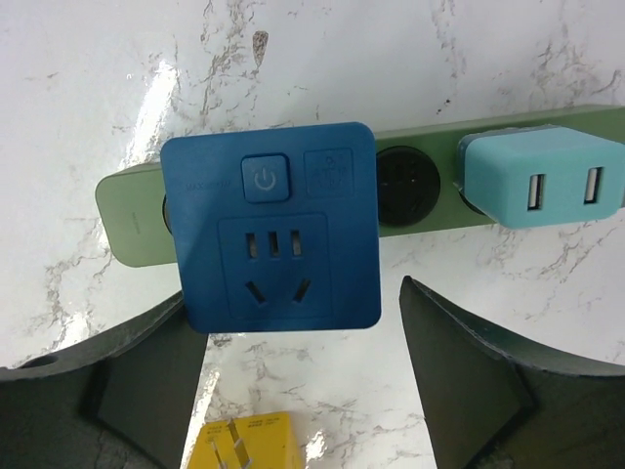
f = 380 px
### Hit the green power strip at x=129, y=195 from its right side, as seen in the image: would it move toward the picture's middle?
no

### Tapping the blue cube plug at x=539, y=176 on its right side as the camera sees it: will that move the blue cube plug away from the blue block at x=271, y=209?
no

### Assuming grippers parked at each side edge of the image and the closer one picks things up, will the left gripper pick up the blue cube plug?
no

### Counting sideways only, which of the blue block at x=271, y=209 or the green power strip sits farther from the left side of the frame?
the blue block

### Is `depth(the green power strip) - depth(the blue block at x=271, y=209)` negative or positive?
positive

